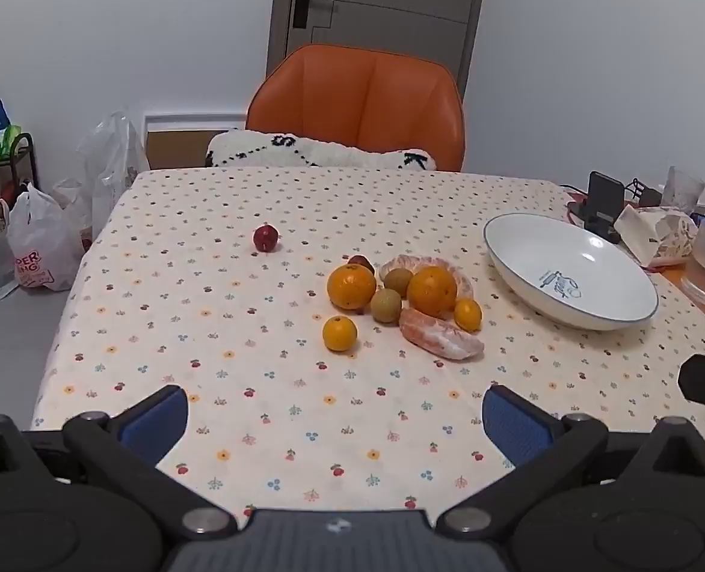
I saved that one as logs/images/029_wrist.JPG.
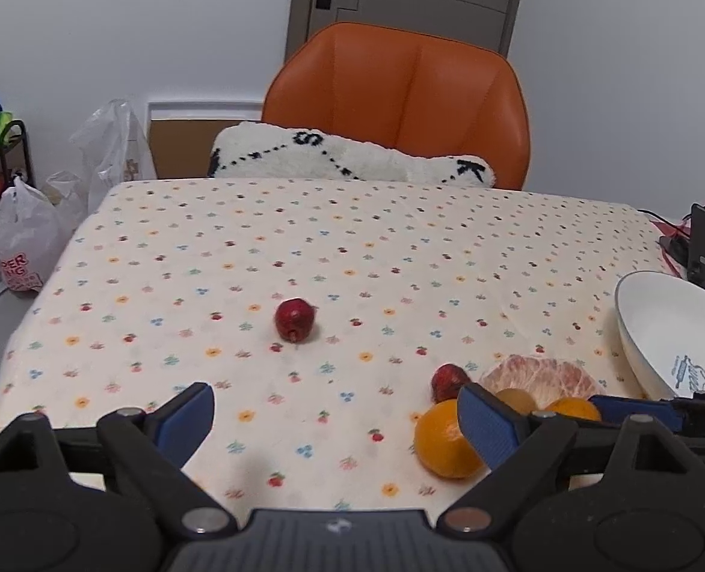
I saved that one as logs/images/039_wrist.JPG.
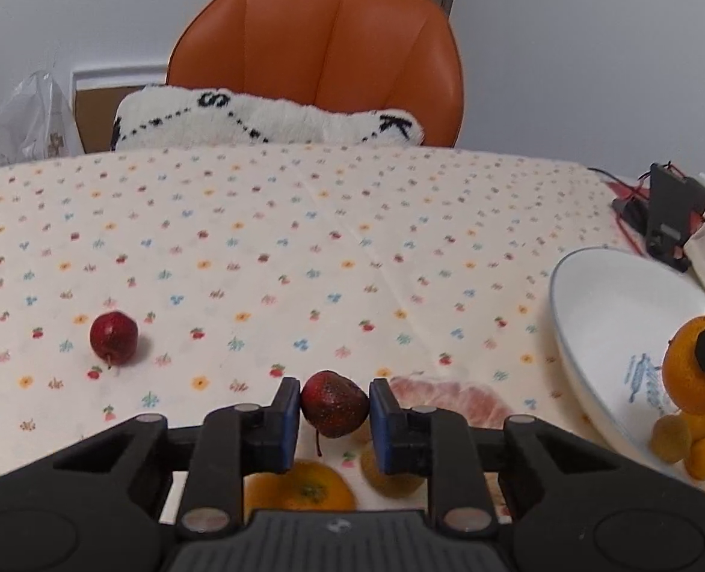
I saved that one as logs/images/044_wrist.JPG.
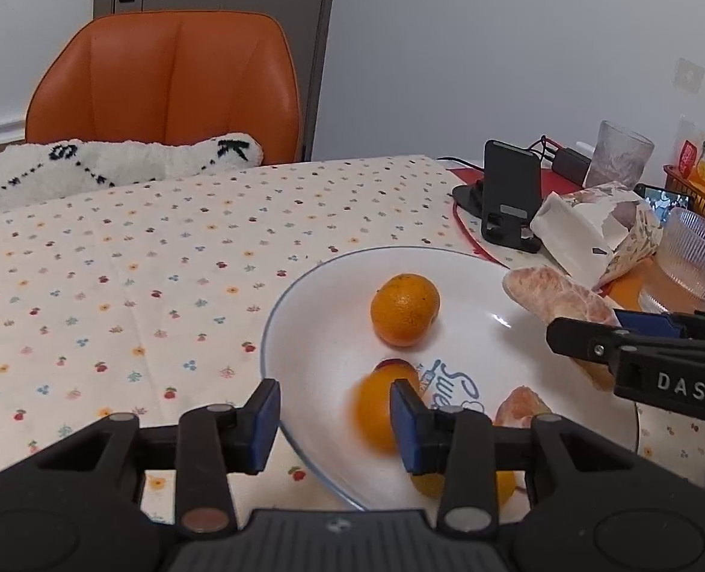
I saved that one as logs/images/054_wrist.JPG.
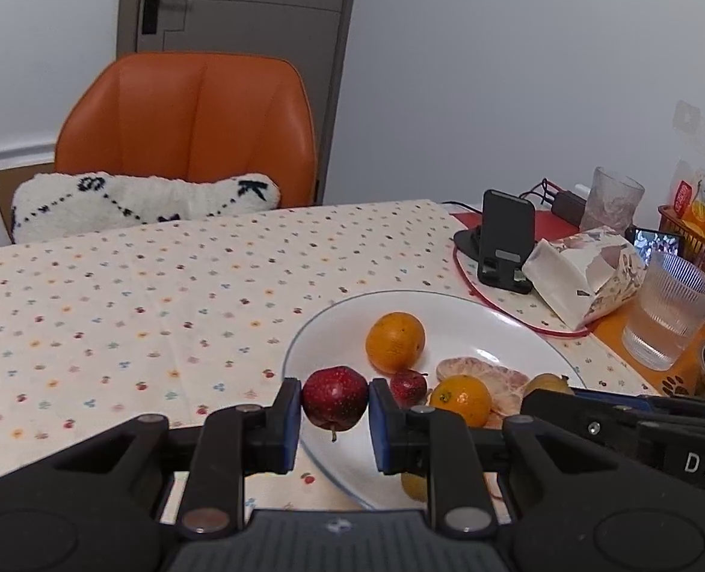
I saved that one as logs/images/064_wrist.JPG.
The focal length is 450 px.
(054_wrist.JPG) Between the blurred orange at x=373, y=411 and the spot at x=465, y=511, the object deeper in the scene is the blurred orange at x=373, y=411.
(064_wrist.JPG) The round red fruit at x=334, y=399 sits 14.4 cm from the camera.
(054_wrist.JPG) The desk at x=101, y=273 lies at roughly 28.7 cm from the camera.
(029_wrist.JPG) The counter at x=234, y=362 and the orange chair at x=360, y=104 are 80.8 cm apart.
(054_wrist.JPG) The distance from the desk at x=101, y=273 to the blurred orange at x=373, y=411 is 21.8 cm.
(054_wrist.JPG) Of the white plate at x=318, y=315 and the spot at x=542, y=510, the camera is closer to the spot at x=542, y=510.
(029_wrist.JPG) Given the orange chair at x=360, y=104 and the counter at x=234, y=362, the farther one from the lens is the orange chair.
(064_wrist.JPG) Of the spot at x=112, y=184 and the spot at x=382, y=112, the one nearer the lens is the spot at x=112, y=184.
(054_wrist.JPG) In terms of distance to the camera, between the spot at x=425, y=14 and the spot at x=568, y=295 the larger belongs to the spot at x=425, y=14.
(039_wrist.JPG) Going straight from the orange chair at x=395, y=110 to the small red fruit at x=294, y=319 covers 64.7 cm.
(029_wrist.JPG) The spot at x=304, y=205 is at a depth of 53.4 cm.
